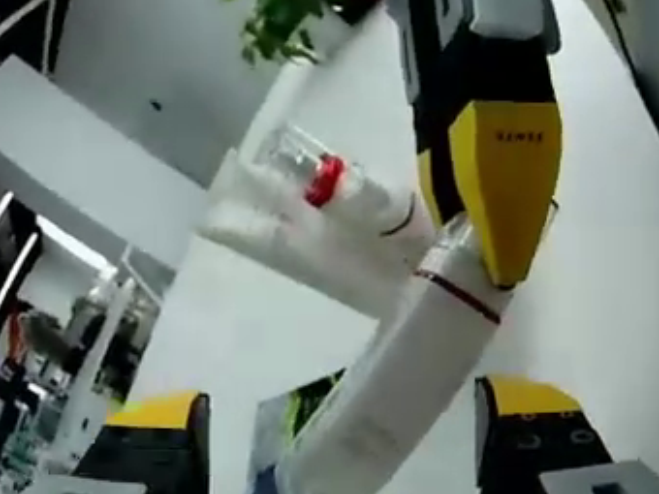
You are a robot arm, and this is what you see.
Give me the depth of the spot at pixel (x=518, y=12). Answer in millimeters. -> roughly 84 mm
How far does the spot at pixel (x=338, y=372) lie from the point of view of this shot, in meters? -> roughly 0.36 m
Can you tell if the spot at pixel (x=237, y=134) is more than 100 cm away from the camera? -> yep
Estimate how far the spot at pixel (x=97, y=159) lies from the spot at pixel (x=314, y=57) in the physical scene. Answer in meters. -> roughly 2.36 m
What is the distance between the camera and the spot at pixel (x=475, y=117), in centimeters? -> roughly 9 cm
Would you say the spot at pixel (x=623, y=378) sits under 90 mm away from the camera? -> nope
